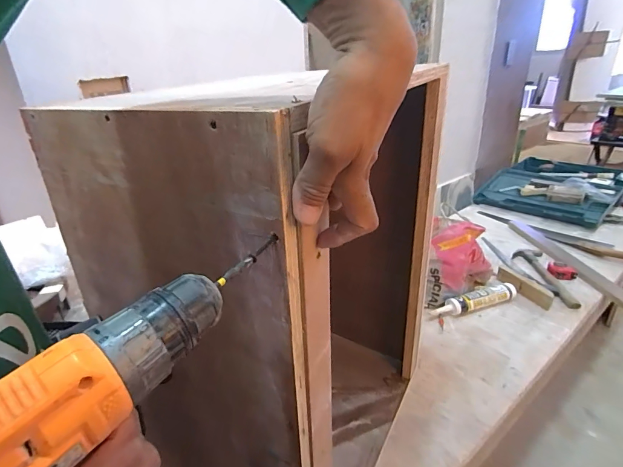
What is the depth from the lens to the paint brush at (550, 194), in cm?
152.3
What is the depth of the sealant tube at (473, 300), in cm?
104.0
